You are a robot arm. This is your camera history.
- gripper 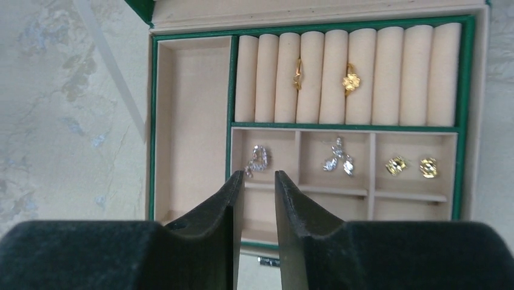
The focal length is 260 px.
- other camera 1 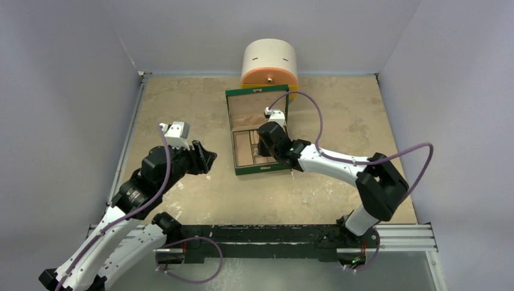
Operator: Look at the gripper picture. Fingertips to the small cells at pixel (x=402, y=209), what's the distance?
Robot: ~105 millimetres
